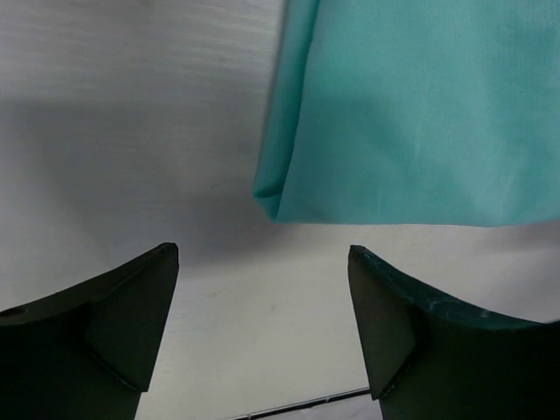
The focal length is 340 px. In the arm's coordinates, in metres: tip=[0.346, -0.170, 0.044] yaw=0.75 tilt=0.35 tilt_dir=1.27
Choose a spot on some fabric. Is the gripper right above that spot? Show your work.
Fabric: pixel (415, 113)
Where the gripper would land: (246, 212)
Offset right in the picture ≈ 0.063 m
Offset up in the picture ≈ 0.053 m
Picture right, in the arm's axes = (cos(yaw), sin(yaw)) = (cos(0.75), sin(0.75)) = (0.732, 0.682)
Picture up, in the arm's axes = (-sin(yaw), cos(yaw)) = (-0.682, 0.732)
Move = offset right × picture right + offset up × picture up = 0.063 × (0.732, 0.682) + 0.053 × (-0.682, 0.732) = (0.010, 0.082) m
New position = tip + move = (0.346, -0.170) + (0.010, 0.082) = (0.356, -0.088) m
Distance to move = √(0.010² + 0.082²) = 0.083 m
Lined up (within 0.02 m)? 0.083 ≥ 0.02, so no
